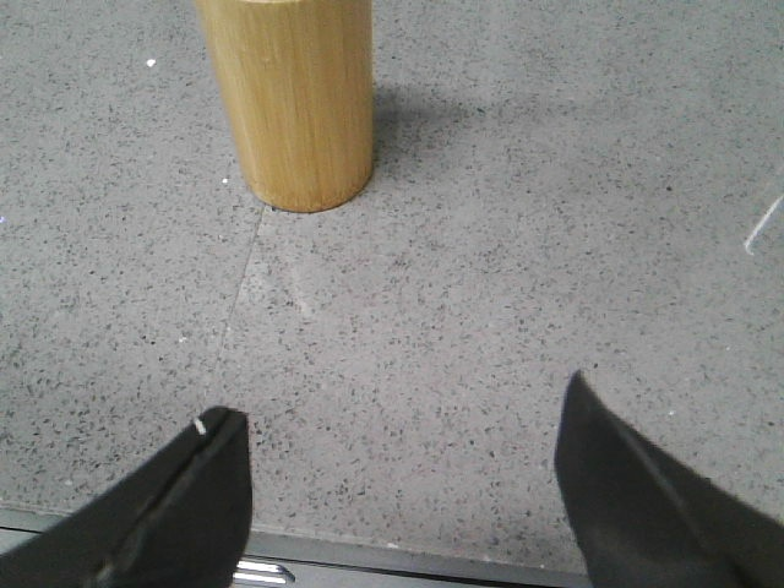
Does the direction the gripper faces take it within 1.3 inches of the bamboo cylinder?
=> no
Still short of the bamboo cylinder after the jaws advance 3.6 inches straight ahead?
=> yes
